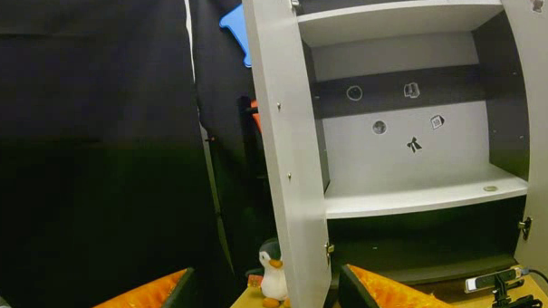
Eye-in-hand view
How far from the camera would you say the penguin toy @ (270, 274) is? Roughly 66.2 cm.
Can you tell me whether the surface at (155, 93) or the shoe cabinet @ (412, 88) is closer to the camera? The shoe cabinet @ (412, 88).
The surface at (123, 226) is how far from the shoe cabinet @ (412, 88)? Roughly 96.2 cm.
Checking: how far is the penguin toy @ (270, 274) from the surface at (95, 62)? Roughly 85.1 cm.
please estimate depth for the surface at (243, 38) Roughly 108.3 cm.
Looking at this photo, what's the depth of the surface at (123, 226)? Roughly 79.7 cm.
